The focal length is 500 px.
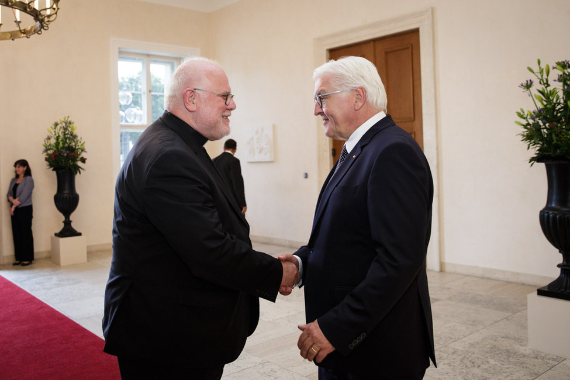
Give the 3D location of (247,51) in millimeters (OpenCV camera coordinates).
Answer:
(-742, -2743, 9820)

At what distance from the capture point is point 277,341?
4.29 meters

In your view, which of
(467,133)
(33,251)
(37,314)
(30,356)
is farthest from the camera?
(33,251)

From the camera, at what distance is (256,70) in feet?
31.6

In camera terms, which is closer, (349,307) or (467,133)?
(349,307)

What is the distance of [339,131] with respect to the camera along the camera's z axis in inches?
80.0

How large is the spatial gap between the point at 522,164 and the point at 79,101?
7.38 m

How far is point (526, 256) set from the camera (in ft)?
19.2

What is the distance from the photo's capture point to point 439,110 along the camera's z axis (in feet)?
21.8

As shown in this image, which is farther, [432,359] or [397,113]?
[397,113]

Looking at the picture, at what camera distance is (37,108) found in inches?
336

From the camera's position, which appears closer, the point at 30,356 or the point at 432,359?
the point at 432,359

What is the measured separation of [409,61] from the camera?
703cm

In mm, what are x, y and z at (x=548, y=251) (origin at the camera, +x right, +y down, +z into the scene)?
(3008, 698, 5660)

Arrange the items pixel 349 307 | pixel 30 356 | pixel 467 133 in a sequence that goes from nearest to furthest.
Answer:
pixel 349 307 → pixel 30 356 → pixel 467 133

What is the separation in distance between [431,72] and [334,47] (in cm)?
198

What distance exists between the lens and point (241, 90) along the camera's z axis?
1000 centimetres

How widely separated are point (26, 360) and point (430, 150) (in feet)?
17.2

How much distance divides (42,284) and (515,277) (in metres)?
6.05

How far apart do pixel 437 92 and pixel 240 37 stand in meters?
4.76

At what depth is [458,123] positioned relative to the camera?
6445 millimetres

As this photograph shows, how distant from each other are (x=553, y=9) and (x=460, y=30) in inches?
44.6

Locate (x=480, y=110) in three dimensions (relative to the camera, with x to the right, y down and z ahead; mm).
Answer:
(2442, -998, 6191)
